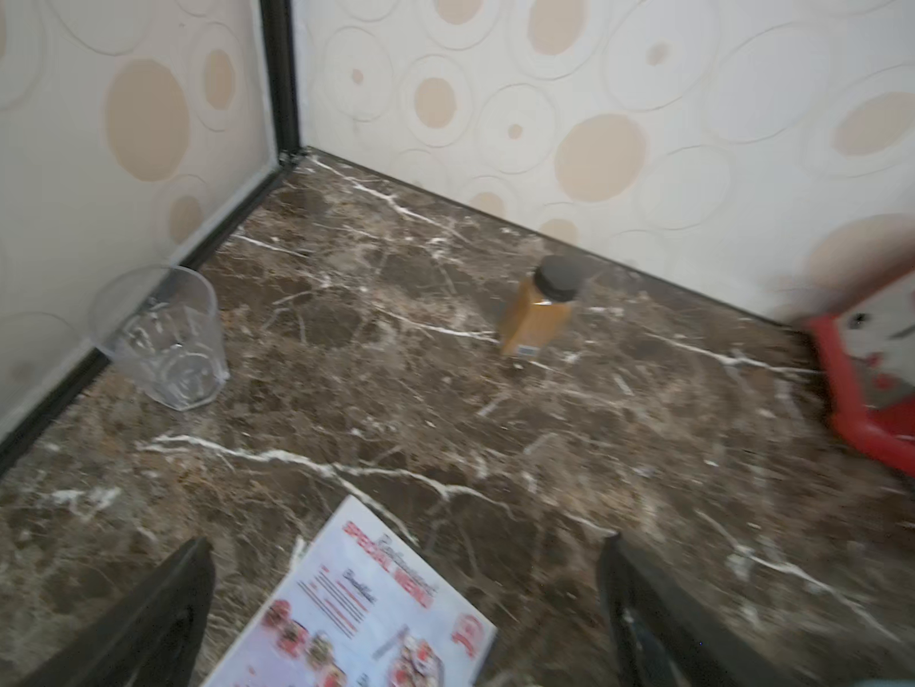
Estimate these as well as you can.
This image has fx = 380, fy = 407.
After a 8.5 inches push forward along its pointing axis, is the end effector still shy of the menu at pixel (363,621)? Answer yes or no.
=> no
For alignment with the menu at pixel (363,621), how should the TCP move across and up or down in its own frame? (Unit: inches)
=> 1.1 inches to the left, 7.7 inches down
